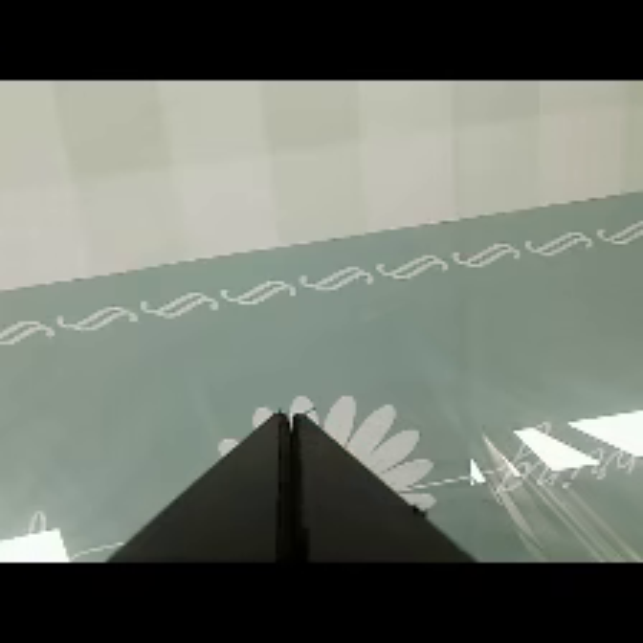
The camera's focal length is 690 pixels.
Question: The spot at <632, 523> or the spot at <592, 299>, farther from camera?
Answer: It's the spot at <632, 523>.

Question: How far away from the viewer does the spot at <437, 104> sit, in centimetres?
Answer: Roughly 29.0 cm.

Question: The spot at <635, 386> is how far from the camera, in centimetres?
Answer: 35.3 cm.

